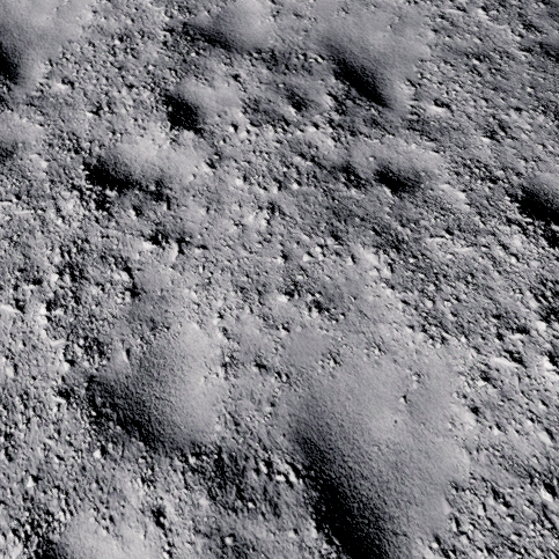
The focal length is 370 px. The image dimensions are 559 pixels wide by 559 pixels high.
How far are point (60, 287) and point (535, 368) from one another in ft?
13.0

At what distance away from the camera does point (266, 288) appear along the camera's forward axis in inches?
126

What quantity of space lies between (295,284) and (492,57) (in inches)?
138

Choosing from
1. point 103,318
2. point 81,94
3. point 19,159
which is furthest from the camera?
point 81,94

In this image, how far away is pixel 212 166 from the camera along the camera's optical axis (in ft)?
11.8

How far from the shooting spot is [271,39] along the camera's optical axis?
4195mm

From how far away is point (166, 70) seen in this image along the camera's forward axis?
4043mm

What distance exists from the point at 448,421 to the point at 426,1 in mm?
4781

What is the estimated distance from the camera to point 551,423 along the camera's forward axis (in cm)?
284

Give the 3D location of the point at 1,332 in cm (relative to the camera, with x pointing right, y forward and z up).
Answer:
(-239, 314, -45)

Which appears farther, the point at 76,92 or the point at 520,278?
the point at 76,92

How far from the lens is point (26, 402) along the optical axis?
2.96m

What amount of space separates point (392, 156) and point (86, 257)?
3.09m

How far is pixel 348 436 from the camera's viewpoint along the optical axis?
2.83m

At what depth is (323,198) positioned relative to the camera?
3487mm

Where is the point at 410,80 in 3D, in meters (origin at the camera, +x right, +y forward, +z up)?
(1.43, 3.97, 2.20)

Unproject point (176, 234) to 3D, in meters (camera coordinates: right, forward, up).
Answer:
(-0.96, 3.37, 0.43)

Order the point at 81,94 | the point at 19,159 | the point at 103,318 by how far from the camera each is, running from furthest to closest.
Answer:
the point at 81,94, the point at 19,159, the point at 103,318

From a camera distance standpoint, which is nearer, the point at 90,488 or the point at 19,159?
the point at 90,488

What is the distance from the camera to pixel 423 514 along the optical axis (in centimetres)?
267

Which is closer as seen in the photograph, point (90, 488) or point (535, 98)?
point (90, 488)

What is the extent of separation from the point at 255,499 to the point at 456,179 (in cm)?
323

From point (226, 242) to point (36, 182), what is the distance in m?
2.09
